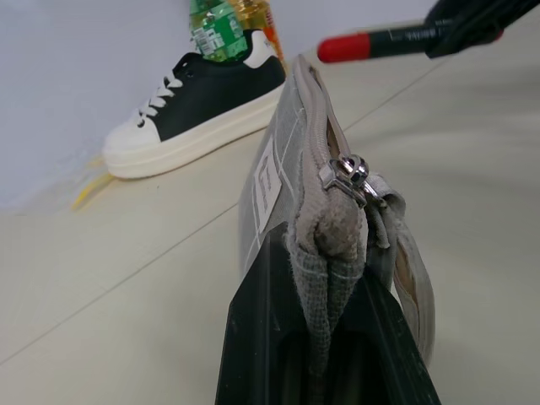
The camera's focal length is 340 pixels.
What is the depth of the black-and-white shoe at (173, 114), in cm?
43.1
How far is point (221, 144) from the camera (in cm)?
41.7
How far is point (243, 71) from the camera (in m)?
0.40
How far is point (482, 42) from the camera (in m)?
0.19
